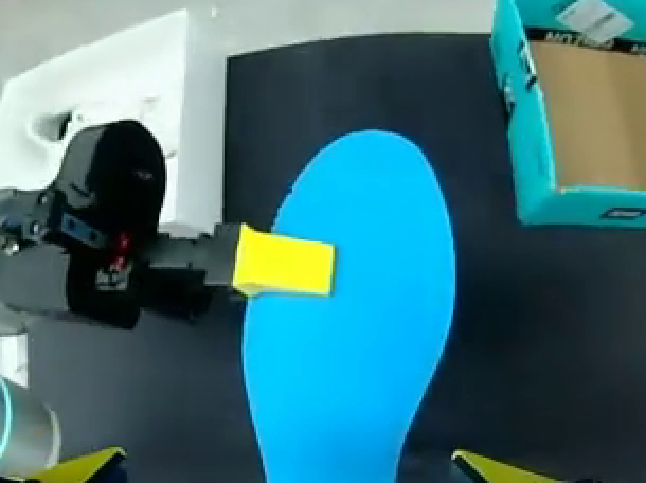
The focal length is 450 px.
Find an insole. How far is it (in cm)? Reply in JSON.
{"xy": [348, 373], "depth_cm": 18.3}
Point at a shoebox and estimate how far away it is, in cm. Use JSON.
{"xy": [638, 109], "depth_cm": 46.2}
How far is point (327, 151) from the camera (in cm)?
20.3
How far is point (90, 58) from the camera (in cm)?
56.9
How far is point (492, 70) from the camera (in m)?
0.532
